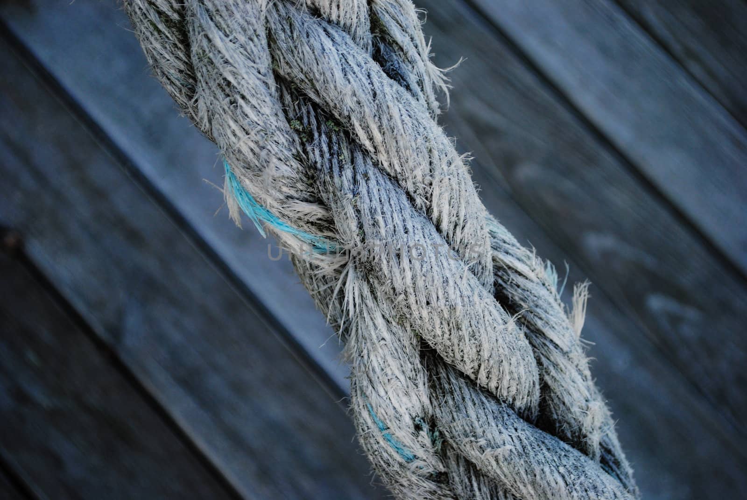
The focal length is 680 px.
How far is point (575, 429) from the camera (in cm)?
21.0
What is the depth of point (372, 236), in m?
0.18
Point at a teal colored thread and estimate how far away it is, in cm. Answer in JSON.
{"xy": [271, 217], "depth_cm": 19.7}
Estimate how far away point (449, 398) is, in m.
0.20
